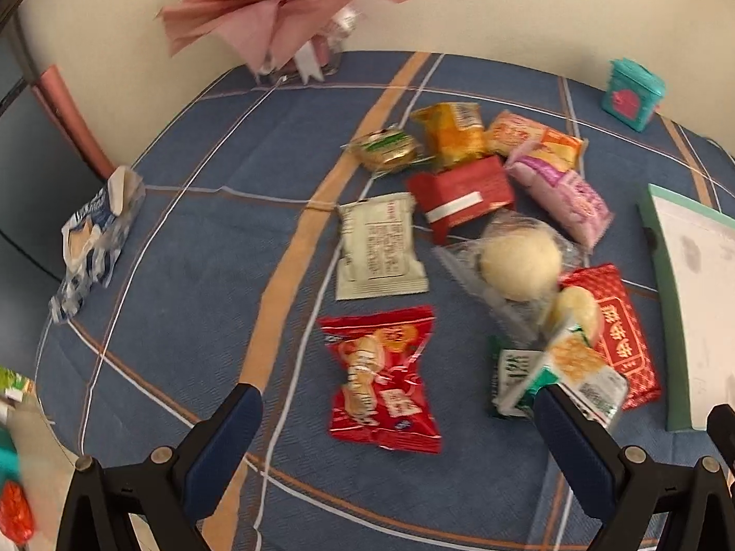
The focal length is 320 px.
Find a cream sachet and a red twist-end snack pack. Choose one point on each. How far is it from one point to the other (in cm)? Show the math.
Cream sachet: pixel (380, 246), depth ≈ 25.0 cm
Red twist-end snack pack: pixel (384, 379), depth ≈ 18.4 cm
Gap across the image ≈ 8.8 cm
Depth gap = 25.0 - 18.4 = 6.6 cm
Straight-line distance = sqrt(gap across the image^2 + depth gap^2) = sqrt(8.8^2 + 6.6^2) = 11.0 cm
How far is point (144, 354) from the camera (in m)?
0.246
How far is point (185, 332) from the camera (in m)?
0.253
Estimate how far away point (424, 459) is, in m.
0.195
